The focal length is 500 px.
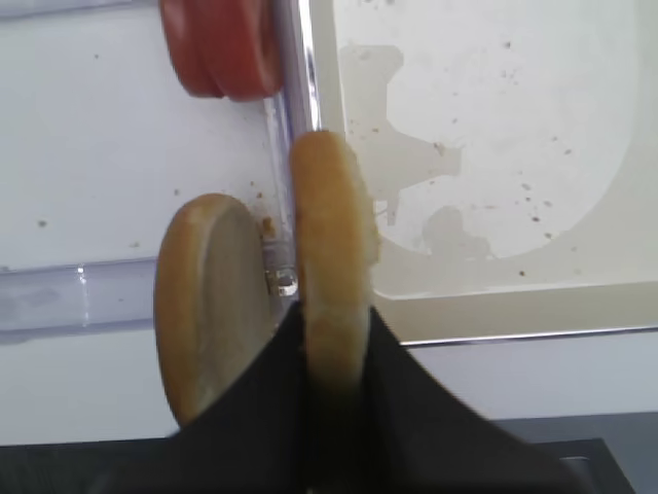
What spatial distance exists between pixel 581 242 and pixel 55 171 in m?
0.230

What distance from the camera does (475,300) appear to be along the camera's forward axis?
0.226 m

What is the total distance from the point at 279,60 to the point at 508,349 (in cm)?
16.8

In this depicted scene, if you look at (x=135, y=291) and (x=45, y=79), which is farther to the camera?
(x=135, y=291)

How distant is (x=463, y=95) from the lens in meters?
0.202

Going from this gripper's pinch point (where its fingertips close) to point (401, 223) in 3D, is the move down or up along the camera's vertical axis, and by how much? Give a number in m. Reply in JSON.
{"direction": "up", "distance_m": 0.028}

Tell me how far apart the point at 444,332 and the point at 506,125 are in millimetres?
89

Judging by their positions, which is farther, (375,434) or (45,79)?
(45,79)

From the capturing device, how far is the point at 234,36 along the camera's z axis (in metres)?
0.140

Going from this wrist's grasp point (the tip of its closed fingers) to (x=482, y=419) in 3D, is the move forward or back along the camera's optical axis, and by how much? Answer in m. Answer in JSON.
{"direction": "back", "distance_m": 0.050}

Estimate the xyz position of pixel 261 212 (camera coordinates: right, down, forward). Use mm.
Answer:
(-31, -5, 224)

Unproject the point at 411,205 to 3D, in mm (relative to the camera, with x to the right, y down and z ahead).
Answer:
(35, -8, 218)

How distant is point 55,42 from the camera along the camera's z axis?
20.5cm

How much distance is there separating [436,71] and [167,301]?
13.3cm

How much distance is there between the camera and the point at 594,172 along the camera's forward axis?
0.685 feet

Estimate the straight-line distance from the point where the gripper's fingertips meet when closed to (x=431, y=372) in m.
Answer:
0.140

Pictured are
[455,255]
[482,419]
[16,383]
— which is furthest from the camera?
[16,383]

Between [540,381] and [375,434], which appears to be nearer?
[375,434]

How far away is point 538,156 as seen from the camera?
208 millimetres

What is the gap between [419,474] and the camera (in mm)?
54

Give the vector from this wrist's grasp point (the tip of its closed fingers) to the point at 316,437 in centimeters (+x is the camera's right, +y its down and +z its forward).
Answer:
(-0.4, 1.3, -2.5)

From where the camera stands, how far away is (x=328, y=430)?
9.5 cm

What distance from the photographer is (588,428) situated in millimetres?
250

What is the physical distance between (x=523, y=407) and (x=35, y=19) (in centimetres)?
27.6

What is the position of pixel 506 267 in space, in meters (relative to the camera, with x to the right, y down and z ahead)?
(0.078, 0.019, 0.224)

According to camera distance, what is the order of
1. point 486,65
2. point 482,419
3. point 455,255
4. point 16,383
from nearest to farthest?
point 482,419, point 486,65, point 455,255, point 16,383

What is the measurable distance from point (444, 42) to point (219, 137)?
99 mm
